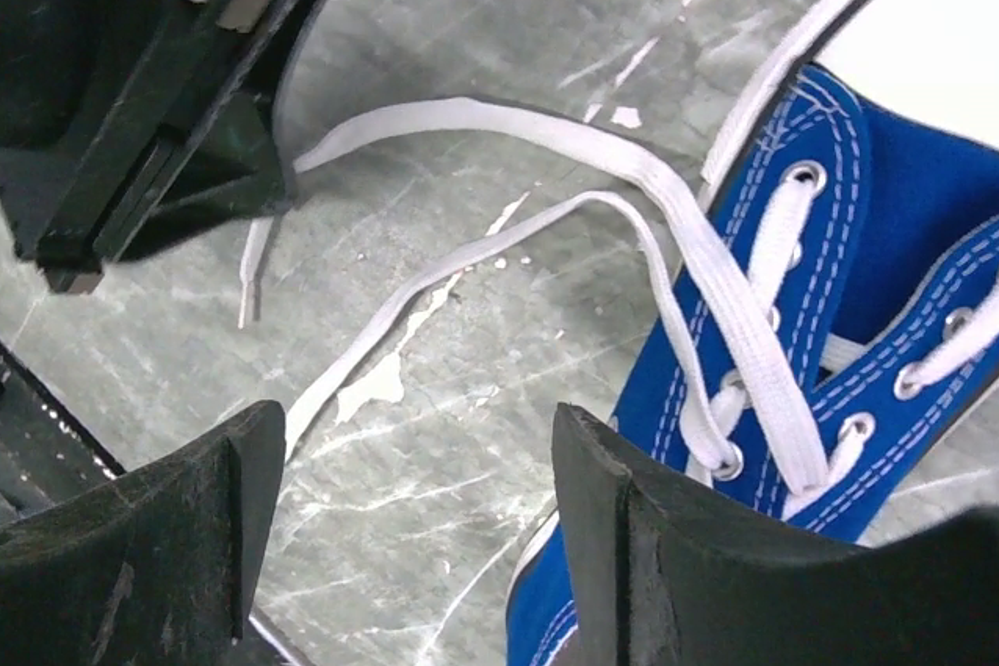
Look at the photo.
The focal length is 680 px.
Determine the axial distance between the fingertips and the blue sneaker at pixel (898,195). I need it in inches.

1.5

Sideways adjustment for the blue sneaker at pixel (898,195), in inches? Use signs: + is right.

+4.2

